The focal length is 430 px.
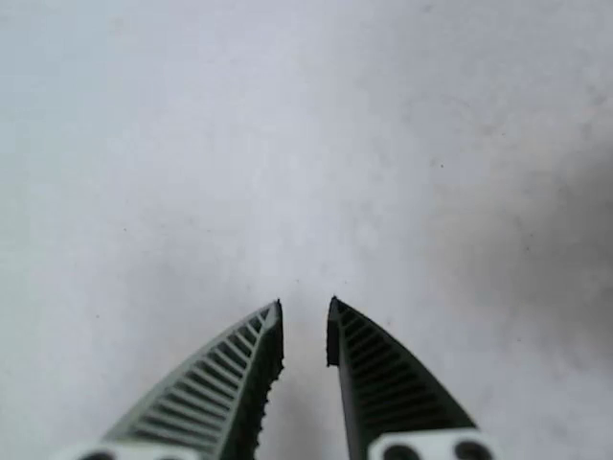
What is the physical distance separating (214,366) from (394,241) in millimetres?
118

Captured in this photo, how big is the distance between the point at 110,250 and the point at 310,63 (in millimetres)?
145

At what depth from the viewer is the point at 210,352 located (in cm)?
10.3

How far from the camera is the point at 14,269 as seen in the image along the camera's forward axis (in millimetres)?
241

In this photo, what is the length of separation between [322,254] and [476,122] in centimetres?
9.1

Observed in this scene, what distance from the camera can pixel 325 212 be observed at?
0.207m

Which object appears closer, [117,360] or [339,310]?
[339,310]

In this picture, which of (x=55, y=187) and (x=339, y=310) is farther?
(x=55, y=187)

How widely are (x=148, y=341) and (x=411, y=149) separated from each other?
0.506 feet

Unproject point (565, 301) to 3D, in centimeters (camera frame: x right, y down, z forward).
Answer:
(10.6, 3.0, 17.2)

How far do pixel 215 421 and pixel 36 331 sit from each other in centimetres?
18.6

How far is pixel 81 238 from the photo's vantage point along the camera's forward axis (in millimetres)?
236

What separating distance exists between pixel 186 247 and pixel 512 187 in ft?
0.507

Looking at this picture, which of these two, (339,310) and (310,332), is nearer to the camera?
(339,310)

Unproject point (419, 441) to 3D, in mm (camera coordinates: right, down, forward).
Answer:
(21, 38, 76)

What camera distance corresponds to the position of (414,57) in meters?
0.217

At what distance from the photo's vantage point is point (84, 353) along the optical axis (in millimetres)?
216

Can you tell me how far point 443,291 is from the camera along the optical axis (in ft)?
0.602

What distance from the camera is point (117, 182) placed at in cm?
24.1

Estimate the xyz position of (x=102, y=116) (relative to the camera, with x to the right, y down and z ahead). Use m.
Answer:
(-0.114, -0.063, 0.257)

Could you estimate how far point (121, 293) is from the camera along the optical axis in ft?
0.724
